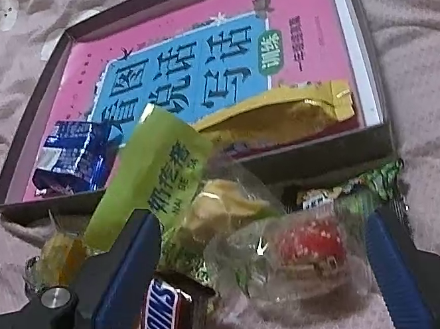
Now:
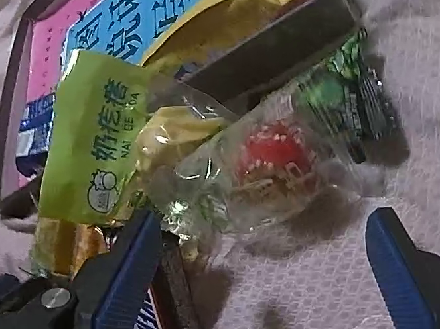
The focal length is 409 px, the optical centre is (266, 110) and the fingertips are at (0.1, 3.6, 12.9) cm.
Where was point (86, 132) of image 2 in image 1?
[147, 182]
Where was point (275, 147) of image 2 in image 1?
[321, 241]
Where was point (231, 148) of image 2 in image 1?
[281, 233]
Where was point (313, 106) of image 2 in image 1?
[352, 213]
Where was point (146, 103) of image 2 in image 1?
[202, 171]
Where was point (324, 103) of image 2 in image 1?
[362, 213]
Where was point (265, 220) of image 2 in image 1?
[292, 295]
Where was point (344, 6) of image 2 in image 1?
[389, 137]
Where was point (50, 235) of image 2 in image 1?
[60, 255]
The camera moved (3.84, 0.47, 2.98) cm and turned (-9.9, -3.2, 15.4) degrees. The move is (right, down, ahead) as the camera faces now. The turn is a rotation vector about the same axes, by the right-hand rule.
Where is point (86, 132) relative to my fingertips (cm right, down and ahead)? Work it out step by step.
Same point in image 1: (147, 182)
Lens distortion: too large to triangulate
Depth: about 16.3 cm
Right of the camera: about -7.7 cm
Down from the camera: about 1.0 cm
From the fingertips = (right, down, depth) - fingertips = (-7.7, 1.0, 16.3) - (0.1, 3.6, 12.9) = (-7.8, -2.6, 3.4) cm
Would closing now pinch that exact spot? no
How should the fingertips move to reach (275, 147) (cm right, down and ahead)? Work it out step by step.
Same point in image 1: (321, 241)
Lens distortion: small
With the camera's turn undone = (321, 241) rotated by (9.9, 3.2, -15.4) degrees = (365, 147)
Parallax in x = 365 - 275 = 90 px
Pixels from centre = 365 - 266 = 99 px
Depth = (focal length * move right - pixels from centre * move ahead) / parallax = (409 * 3.84 - 99 * 2.98) / 90 = (1570.56 - 295.02) / 90 = 1275.54 / 90 = 14.2 cm
Right of the camera = (x - centre x) * depth / focal length = (275 - 266) * 14.2 / 409 = 0.3 cm
Down from the camera = (y - centre y) * depth / focal length = (147 - 110) * 14.2 / 409 = 1.3 cm
From the fingertips = (right, down, depth) - fingertips = (0.3, 1.3, 14.2) - (0.1, 3.6, 12.9) = (0.2, -2.3, 1.3) cm
Would closing now pinch that exact spot? no
